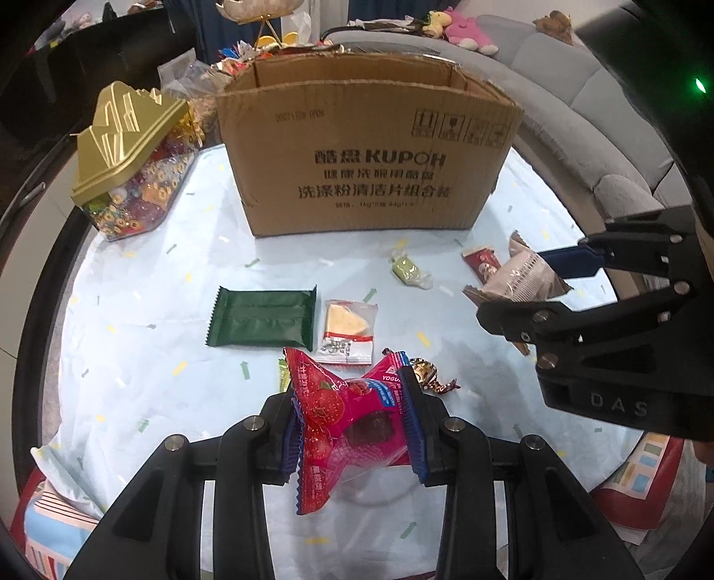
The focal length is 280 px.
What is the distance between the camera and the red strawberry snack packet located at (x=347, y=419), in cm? Depth: 9 cm.
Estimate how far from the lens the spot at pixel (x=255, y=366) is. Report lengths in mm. Estimated at 200 mm.
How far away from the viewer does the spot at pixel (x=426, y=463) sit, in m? About 0.07 m from the camera.
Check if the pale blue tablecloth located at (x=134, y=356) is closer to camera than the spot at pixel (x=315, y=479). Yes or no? no
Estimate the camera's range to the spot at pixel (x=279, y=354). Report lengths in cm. Approximately 21 cm.
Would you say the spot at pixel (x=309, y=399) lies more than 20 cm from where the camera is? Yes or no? no
